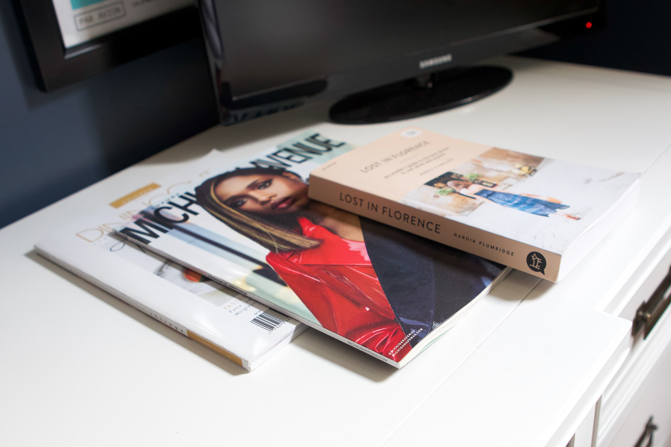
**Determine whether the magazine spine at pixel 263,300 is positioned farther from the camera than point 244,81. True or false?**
false

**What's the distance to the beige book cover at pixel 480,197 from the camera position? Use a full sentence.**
In this image, the depth of the beige book cover at pixel 480,197 is roughly 24.8 inches.

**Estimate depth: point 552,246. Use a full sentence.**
Seen from the camera, point 552,246 lies at a depth of 22.3 inches.

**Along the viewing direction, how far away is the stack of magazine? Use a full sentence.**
In camera coordinates, the stack of magazine has a depth of 24.9 inches.

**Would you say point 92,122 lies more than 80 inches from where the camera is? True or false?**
false

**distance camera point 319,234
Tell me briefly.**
Along the camera's viewing axis, point 319,234 is 25.2 inches out.

